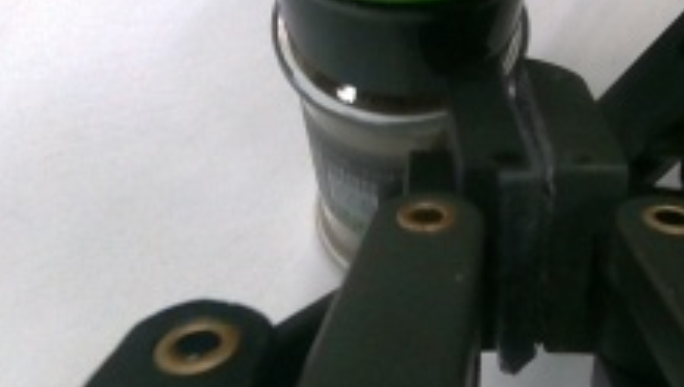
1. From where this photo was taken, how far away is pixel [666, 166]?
Roughly 0.101 m.
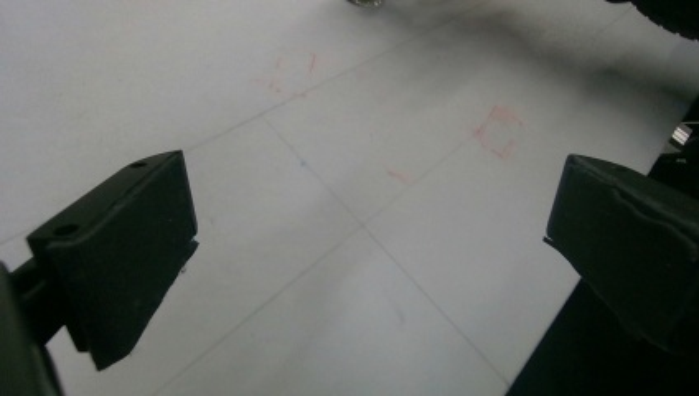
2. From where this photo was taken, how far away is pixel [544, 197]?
Roughly 0.238 m.
